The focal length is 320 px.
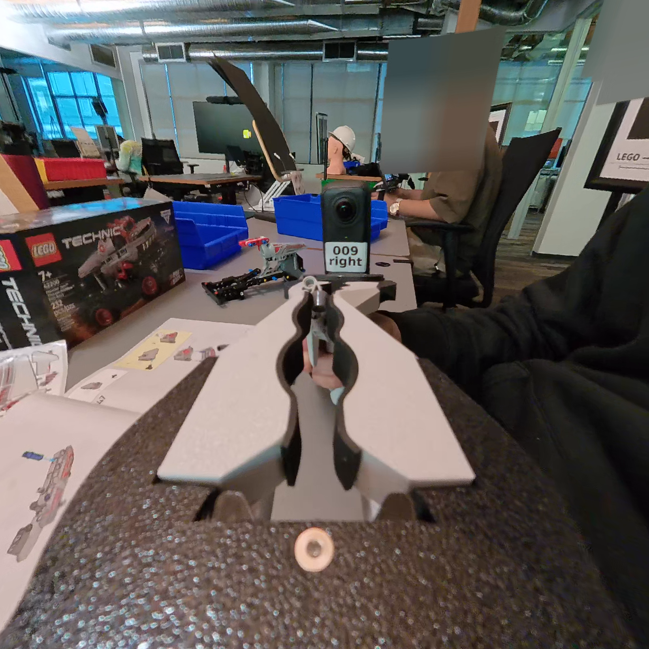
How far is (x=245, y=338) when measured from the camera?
104mm

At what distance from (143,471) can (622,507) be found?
10.22 inches

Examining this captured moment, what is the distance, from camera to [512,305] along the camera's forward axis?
0.406 meters

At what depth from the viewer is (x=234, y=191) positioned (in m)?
3.827

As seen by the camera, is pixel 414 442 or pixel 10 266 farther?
pixel 10 266

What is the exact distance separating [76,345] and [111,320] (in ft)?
0.193

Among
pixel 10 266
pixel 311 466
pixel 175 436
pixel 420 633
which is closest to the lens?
pixel 420 633

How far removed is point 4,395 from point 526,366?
512mm

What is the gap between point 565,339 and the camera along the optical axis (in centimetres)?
35.4

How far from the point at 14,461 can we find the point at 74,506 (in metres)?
0.251

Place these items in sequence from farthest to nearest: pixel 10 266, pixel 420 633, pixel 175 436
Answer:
pixel 10 266 → pixel 175 436 → pixel 420 633

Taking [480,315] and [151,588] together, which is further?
[480,315]

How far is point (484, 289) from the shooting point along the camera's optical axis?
1.344m

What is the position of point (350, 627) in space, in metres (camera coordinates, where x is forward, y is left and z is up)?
(0.042, -0.003, -0.040)

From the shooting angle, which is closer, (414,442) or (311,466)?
(414,442)

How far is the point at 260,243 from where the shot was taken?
523 mm

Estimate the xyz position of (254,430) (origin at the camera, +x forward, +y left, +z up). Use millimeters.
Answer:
(73, 16, -24)

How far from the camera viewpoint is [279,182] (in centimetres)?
129.7

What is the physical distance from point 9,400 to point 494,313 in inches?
20.72

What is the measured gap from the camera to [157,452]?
2.65 inches

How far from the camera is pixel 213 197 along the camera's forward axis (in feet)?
13.364

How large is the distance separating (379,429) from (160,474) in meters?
0.048

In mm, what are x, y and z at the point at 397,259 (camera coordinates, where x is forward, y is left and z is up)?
(770, -173, 156)
